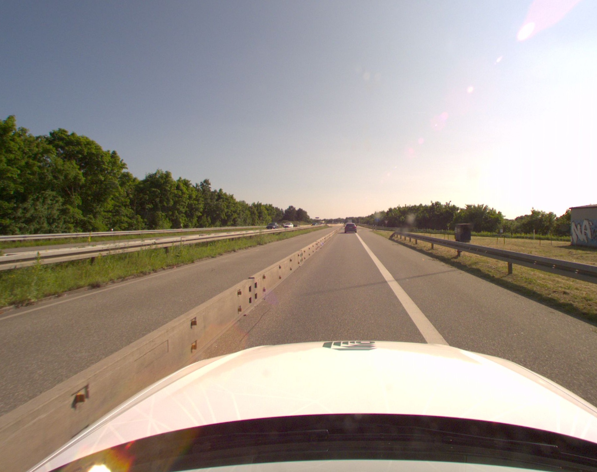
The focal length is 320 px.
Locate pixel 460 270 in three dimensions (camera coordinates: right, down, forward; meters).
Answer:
(4.99, 1.06, 9.19)

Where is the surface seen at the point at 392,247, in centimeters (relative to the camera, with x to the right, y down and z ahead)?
(561, 68, 1815)

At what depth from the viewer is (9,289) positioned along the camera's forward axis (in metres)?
7.56

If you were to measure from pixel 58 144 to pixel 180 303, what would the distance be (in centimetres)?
3287

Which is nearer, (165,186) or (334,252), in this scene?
(334,252)

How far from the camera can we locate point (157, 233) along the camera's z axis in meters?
38.8

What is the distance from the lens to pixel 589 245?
19961 mm

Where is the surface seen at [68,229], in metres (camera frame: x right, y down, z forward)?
(-20.25, -0.66, 32.16)

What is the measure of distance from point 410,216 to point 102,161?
197 ft

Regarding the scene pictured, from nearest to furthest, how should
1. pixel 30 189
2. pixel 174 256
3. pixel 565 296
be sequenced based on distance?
1. pixel 565 296
2. pixel 174 256
3. pixel 30 189

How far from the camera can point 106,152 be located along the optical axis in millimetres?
34820

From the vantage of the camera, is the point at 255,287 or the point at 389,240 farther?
the point at 389,240

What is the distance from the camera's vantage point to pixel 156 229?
46.0 m

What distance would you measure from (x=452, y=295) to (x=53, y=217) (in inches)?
1324

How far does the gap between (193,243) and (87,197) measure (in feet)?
76.5

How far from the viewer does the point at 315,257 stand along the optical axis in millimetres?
14231

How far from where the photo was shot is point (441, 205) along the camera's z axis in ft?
205

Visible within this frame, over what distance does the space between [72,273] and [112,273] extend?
852 mm

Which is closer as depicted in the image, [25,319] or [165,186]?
[25,319]

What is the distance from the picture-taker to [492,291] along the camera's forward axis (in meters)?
6.33

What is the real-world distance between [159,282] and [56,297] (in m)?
2.08

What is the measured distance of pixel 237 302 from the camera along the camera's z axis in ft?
17.3

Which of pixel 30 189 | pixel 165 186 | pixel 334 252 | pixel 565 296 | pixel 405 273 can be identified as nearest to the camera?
pixel 565 296
